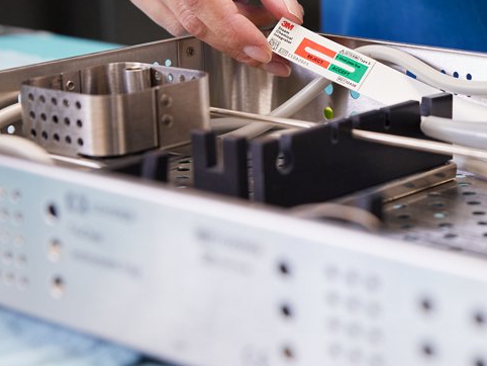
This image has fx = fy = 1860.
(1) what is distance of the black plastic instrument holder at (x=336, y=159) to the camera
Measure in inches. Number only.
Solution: 35.5
